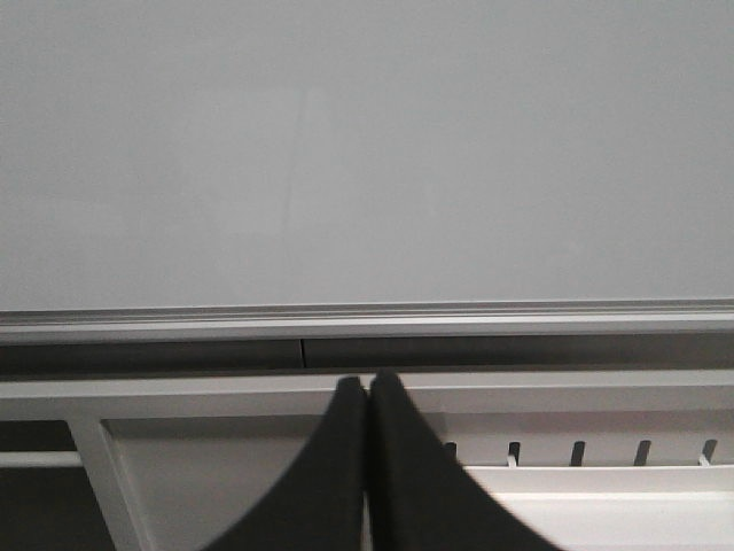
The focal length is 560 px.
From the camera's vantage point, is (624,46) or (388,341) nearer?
(624,46)

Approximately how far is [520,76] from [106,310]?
0.240 m

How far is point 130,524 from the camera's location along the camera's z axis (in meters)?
0.388

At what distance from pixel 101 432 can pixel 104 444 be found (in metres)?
0.011

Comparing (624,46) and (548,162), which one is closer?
(624,46)

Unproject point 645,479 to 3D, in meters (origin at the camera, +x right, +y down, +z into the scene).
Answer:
(0.184, 0.145, 0.382)

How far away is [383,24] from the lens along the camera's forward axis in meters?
0.240

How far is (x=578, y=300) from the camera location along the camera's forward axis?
11.96 inches

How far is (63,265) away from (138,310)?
0.139 feet

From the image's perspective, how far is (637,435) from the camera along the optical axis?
36.1 centimetres

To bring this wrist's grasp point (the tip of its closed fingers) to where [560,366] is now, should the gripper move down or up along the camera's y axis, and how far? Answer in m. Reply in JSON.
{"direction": "down", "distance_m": 0.030}

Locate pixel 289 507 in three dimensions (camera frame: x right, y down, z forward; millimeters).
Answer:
(-10, 30, 70)

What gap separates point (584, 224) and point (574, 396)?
0.376ft

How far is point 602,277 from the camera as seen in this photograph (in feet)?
0.977

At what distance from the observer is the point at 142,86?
0.248 meters

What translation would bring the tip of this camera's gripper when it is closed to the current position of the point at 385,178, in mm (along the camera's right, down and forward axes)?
(6, -72, 151)

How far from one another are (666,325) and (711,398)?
0.074 metres

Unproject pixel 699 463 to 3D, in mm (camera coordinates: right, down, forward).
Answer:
(218, 133, 377)

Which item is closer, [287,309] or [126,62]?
[126,62]

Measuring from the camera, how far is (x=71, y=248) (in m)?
0.285

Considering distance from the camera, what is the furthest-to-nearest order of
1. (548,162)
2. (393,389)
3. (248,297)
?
(248,297) → (548,162) → (393,389)

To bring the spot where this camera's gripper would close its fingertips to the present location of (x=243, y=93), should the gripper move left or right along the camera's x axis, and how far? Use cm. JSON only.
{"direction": "left", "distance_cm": 5.7}

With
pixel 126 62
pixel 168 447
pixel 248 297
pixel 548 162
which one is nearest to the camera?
pixel 126 62

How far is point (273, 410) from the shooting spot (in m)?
0.331

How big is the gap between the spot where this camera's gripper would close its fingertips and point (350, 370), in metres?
0.220

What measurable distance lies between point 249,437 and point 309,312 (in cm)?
11.3

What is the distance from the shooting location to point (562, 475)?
14.84 inches
